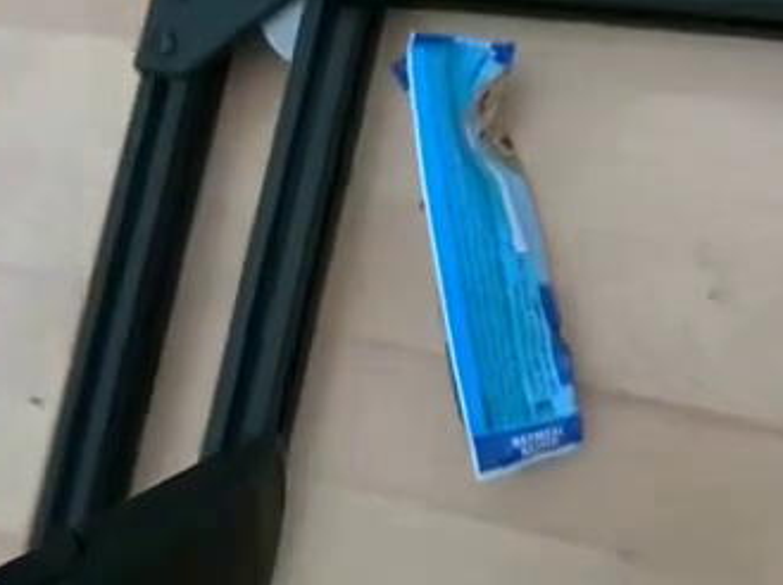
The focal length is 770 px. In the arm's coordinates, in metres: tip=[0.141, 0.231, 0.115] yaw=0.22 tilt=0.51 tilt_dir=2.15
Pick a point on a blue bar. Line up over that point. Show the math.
Blue bar: at (493, 248)
Going straight down, the gripper lands at: (585, 432)
Error right in the picture ≈ -0.024 m
Error up in the picture ≈ 0.052 m
Picture right, in the arm's axes = (cos(yaw), sin(yaw)) = (cos(0.22), sin(0.22)) = (0.976, 0.218)
Picture up, in the arm's axes = (-sin(yaw), cos(yaw)) = (-0.218, 0.976)
Move = error right * picture right + error up * picture up = -0.024 * (0.976, 0.218) + 0.052 * (-0.218, 0.976) = (-0.035, 0.046) m
Goal = tip + move = (0.141, 0.231) + (-0.035, 0.046) = (0.106, 0.277) m
Distance to move = sqrt((-0.035)^2 + 0.046^2) = 0.058 m
Lined up to begin with (within 0.02 m)? 0.058 >= 0.02, so no
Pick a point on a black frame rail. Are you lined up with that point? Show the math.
Black frame rail: at (291, 219)
Going straight down, the gripper lands at: (585, 432)
Error right in the picture ≈ -0.091 m
Error up in the picture ≈ 0.066 m
Picture right, in the arm's axes = (cos(yaw), sin(yaw)) = (cos(0.22), sin(0.22)) = (0.976, 0.218)
Picture up, in the arm's axes = (-sin(yaw), cos(yaw)) = (-0.218, 0.976)
Move = error right * picture right + error up * picture up = -0.091 * (0.976, 0.218) + 0.066 * (-0.218, 0.976) = (-0.103, 0.045) m
Goal = tip + move = (0.141, 0.231) + (-0.103, 0.045) = (0.038, 0.276) m
Distance to move = sqrt((-0.103)^2 + 0.045^2) = 0.112 m
Lined up (within 0.02 m)? 0.112 >= 0.02, so no
